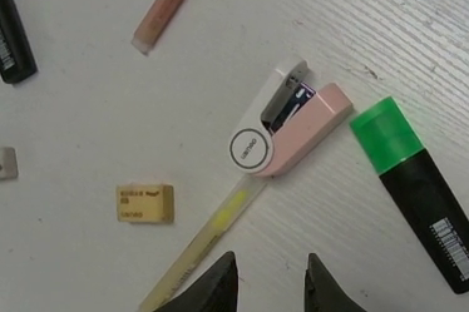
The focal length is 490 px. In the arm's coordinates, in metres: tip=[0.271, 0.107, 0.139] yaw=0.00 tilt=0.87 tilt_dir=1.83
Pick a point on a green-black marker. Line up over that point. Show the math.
Green-black marker: at (423, 196)
Where the gripper would land: (346, 228)
Offset right in the image ≈ 0.041 m
Offset up in the image ≈ 0.019 m
Image right, in the arm's axes = (cos(yaw), sin(yaw)) = (cos(0.00), sin(0.00)) = (1.000, 0.000)
Image up, in the arm's axes = (-sin(yaw), cos(yaw)) = (0.000, 1.000)
Move = offset right * image right + offset up * image up = 0.041 * (1.000, 0.000) + 0.019 * (0.000, 1.000) = (0.041, 0.019) m
Target = tip + move = (0.271, 0.107) + (0.041, 0.019) = (0.312, 0.126) m
Distance to move = sqrt(0.041^2 + 0.019^2) = 0.045 m
Lined up to begin with (within 0.02 m)? 0.045 >= 0.02, so no
